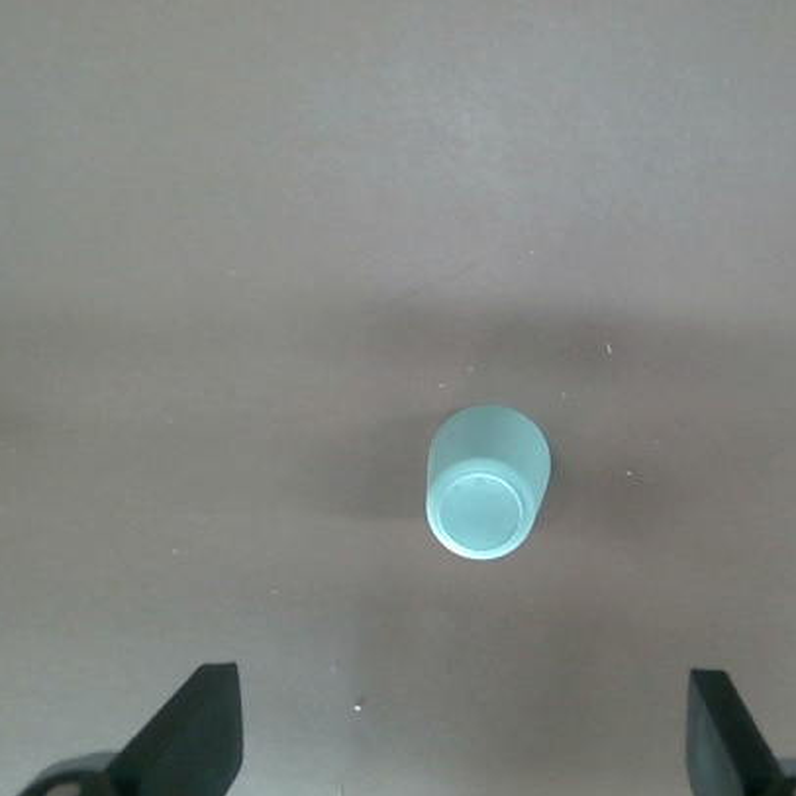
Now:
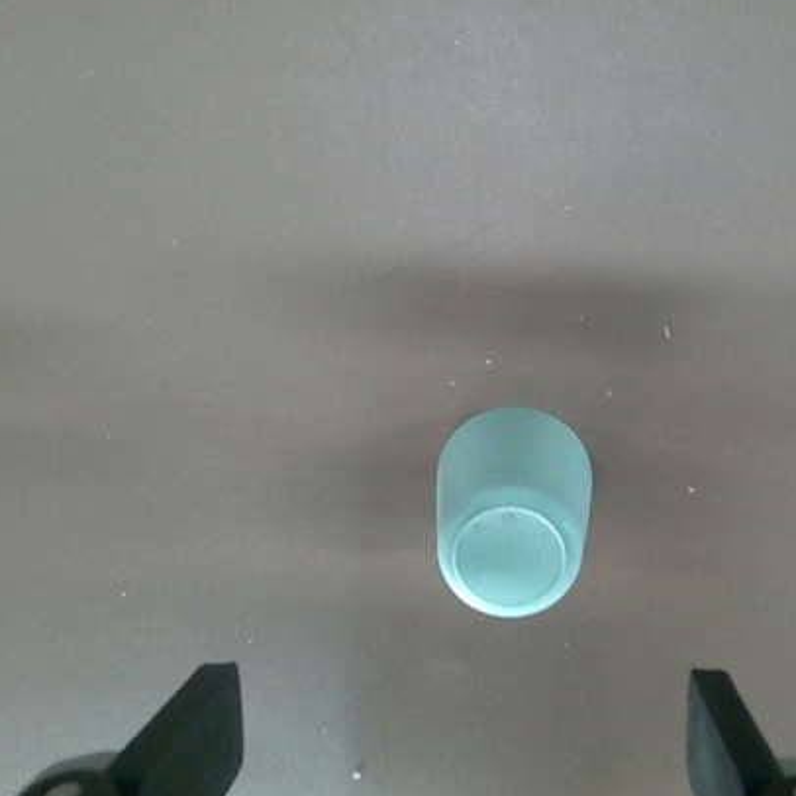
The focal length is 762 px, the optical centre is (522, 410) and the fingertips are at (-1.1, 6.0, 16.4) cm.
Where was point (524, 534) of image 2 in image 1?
[492, 494]
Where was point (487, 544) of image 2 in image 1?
[463, 501]
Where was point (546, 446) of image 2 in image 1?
[513, 431]
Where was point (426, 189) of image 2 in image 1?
[424, 235]
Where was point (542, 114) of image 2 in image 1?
[513, 180]
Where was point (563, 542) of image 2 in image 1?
[521, 501]
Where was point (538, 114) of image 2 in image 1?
[510, 180]
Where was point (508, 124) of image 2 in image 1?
[488, 187]
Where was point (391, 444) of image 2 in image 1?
[392, 432]
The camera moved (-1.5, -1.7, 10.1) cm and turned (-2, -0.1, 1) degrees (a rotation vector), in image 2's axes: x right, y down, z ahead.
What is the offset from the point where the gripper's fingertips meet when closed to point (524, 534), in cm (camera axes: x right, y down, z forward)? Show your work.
Same point in image 1: (492, 494)
Lens distortion: small
Without the rotation = (492, 494) rotated by (2, 0.1, -1) degrees = (495, 468)
Parallax in y = 468 - 534 = -66 px
Pixels from centre = 468 - 410 = 58 px
Depth = (focal length * move down - pixels from centre * move ahead) / parallax = (762 * (-1.7) - 58 * 10.1) / (-66) = (-1295.4 - 585.8) / (-66) = -1881.2 / (-66) = 28.5 cm
Right of the camera = (x - centre x) * depth / focal length = (524 - 522) * 28.5 / 762 = 0.1 cm
Down from the camera = (y - centre y) * depth / focal length = (534 - 410) * 28.5 / 762 = 4.6 cm
From the fingertips = (right, down, depth) - fingertips = (0.1, 4.6, 28.5) - (-1.1, 6.0, 16.4) = (1.2, -1.4, 12.1) cm
Between the fingers? no
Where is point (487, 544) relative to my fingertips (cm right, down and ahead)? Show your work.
Same point in image 1: (463, 501)
Lens distortion: small
Without the rotation = (463, 501) rotated by (2, 0.1, -1) degrees = (466, 475)
Parallax in y = 475 - 544 = -69 px
Pixels from centre = 475 - 410 = 65 px
Depth = (focal length * move down - pixels from centre * move ahead) / parallax = (762 * (-1.7) - 65 * 10.1) / (-69) = (-1295.4 - 656.5) / (-69) = -1951.9 / (-69) = 28.3 cm
Right of the camera = (x - centre x) * depth / focal length = (487 - 522) * 28.3 / 762 = -1.3 cm
Down from the camera = (y - centre y) * depth / focal length = (544 - 410) * 28.3 / 762 = 5.0 cm
From the fingertips = (right, down, depth) - fingertips = (-1.3, 5.0, 28.3) - (-1.1, 6.0, 16.4) = (-0.2, -1.0, 11.9) cm
Between the fingers? no
